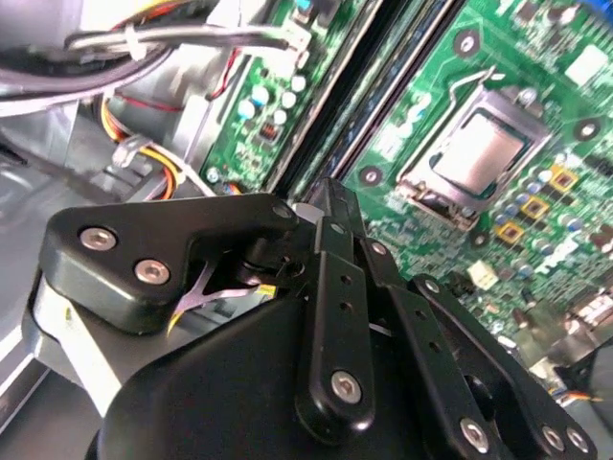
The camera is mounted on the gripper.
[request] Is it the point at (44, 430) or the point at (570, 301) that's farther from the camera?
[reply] It's the point at (570, 301).
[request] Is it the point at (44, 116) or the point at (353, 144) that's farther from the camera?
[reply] It's the point at (353, 144).
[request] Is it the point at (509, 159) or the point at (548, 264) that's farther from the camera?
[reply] It's the point at (548, 264).
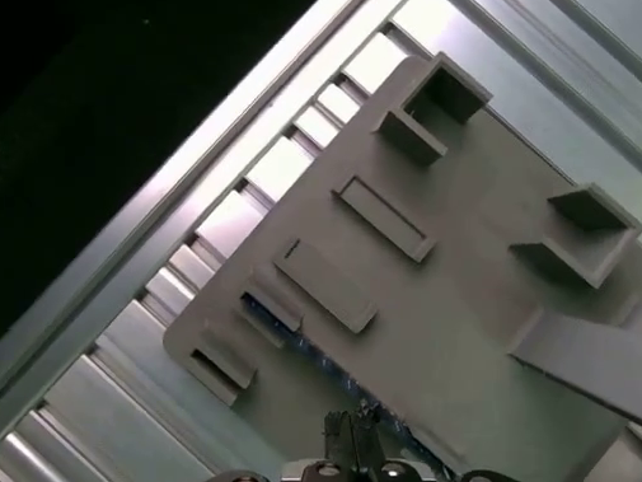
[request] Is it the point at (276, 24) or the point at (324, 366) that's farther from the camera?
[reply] It's the point at (276, 24).
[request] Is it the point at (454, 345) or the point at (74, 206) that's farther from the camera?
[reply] It's the point at (74, 206).
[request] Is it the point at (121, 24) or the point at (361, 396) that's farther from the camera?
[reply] It's the point at (121, 24).
